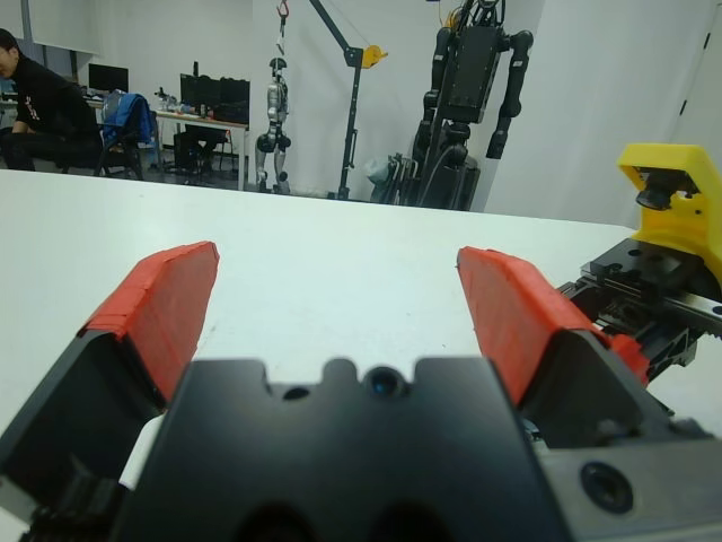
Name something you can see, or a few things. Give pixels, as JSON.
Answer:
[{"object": "person", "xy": [40, 102]}]

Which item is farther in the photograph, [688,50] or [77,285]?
[688,50]

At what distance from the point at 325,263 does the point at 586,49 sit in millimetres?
2896

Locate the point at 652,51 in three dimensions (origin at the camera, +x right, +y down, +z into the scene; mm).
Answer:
(2119, -1588, 2200)

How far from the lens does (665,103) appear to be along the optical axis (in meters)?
2.32

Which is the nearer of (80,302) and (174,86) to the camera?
(80,302)

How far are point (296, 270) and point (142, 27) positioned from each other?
4226 millimetres

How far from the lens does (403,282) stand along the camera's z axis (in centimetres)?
38.3

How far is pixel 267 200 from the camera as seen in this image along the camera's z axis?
0.67 m

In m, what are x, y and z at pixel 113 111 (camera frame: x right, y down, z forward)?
(-1.466, -1.120, 2.167)

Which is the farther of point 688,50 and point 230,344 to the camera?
point 688,50

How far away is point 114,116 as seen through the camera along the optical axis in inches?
85.21

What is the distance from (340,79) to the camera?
2.62 meters

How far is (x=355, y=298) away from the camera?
33.1cm

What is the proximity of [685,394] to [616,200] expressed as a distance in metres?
3.05

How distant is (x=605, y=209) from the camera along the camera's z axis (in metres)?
2.61

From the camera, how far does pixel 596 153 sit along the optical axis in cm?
245.1

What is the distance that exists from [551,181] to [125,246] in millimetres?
2919
